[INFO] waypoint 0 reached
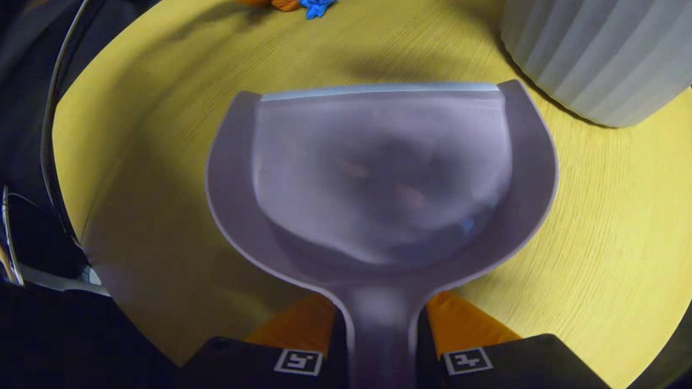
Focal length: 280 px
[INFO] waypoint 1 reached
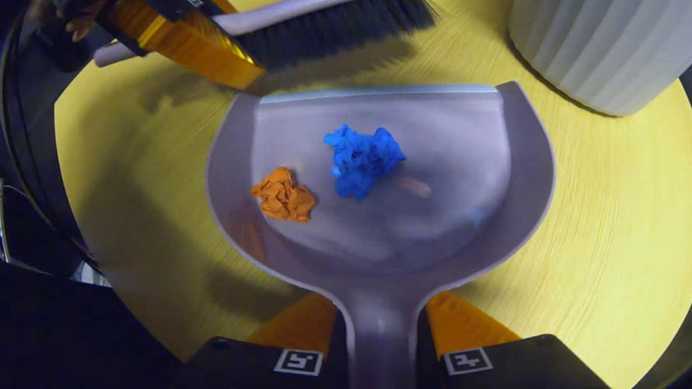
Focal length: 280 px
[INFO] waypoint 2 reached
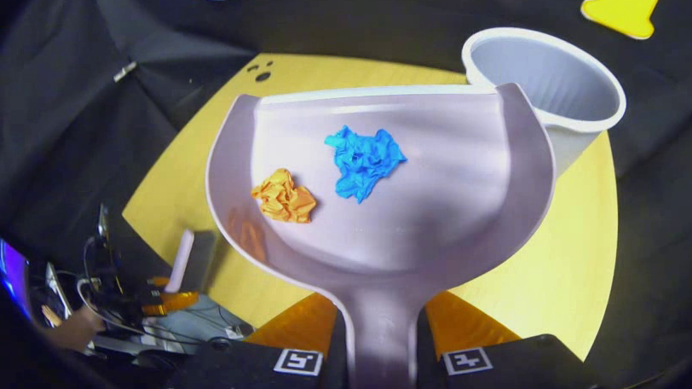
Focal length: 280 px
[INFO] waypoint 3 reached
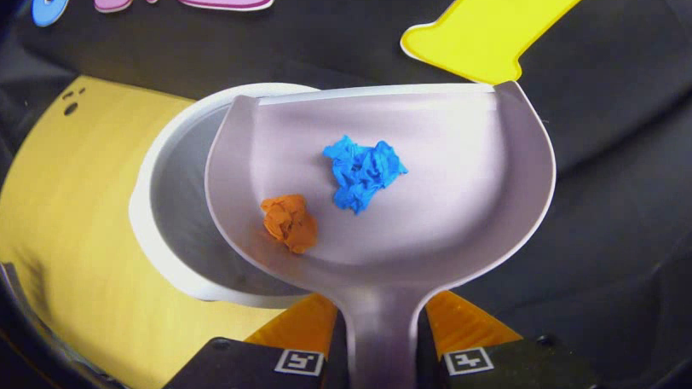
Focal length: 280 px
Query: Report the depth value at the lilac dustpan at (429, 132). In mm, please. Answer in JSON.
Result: {"result_mm": 164}
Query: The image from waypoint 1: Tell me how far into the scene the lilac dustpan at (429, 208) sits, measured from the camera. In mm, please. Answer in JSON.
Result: {"result_mm": 152}
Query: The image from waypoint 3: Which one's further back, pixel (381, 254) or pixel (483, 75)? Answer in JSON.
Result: {"result": "pixel (483, 75)"}
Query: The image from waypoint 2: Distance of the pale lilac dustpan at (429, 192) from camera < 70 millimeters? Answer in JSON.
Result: {"result": false}
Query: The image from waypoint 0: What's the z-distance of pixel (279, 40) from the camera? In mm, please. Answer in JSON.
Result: {"result_mm": 230}
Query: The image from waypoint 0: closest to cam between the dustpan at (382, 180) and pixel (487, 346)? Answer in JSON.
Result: {"result": "pixel (487, 346)"}
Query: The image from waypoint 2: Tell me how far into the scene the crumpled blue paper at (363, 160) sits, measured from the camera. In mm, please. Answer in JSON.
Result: {"result_mm": 165}
